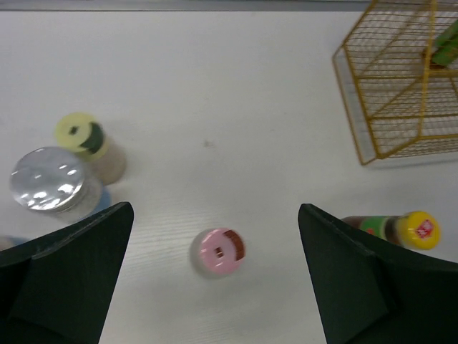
Which side of the fingers is the silver-lidded jar at (51, 183) on, and how far over, in centimeters? Format: JSON Count left as positive.
=> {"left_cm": 14.2}
What is the fingertip distance to the yellow-capped bottle at (416, 231), in centimeters? Format: JSON
=> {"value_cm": 19.4}
How far is the silver-lidded jar at (51, 183) in front of your fingers, counting only the gripper's forward direction, in centimeters? Format: JSON
=> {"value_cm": 6.2}
